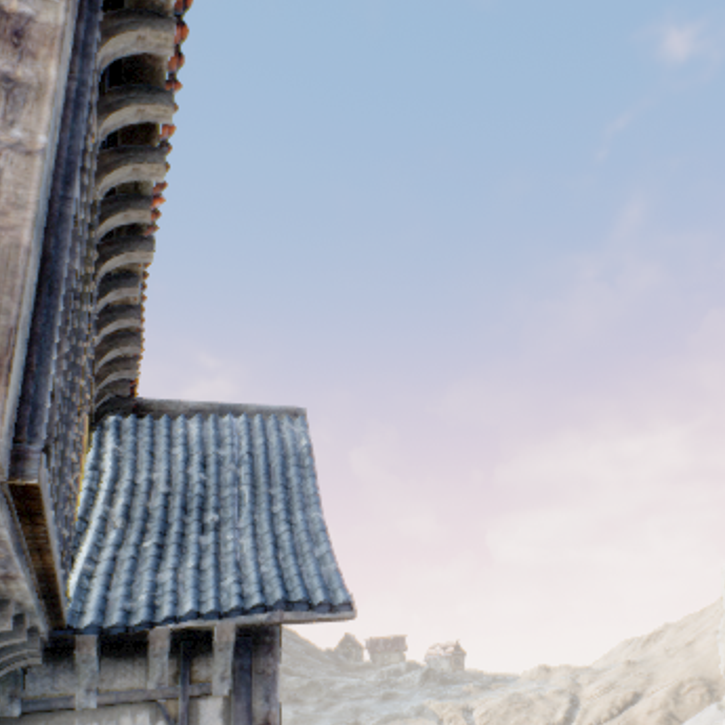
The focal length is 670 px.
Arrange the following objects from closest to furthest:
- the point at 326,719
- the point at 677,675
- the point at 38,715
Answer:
the point at 38,715
the point at 677,675
the point at 326,719

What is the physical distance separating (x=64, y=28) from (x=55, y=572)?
2.46 meters

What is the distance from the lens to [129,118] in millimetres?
4568

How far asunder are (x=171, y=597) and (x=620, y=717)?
2287 inches

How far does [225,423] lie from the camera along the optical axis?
887 centimetres

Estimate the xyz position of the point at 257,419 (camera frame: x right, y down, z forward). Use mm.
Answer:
(-1296, 807, 9053)

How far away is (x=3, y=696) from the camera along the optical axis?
17.6ft

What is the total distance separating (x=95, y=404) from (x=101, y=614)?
2.85 metres

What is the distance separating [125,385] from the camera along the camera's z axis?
314 inches

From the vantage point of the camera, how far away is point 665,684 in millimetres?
56332

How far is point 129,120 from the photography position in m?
4.58

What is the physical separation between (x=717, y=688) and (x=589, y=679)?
19.2 m

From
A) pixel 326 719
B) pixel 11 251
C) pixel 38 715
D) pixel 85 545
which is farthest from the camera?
pixel 326 719

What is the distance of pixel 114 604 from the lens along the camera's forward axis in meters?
5.67

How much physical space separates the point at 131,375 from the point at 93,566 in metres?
2.20

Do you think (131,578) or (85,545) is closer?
(131,578)

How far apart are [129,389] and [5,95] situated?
5555 millimetres

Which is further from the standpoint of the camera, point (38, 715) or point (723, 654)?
point (723, 654)

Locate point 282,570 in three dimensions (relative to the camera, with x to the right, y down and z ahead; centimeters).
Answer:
(-71, 200, 635)

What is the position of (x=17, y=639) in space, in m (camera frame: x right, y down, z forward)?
(-1.96, 1.64, 4.09)

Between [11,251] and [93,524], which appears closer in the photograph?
[11,251]

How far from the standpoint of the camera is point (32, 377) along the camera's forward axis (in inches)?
99.8

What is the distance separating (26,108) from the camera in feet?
9.04
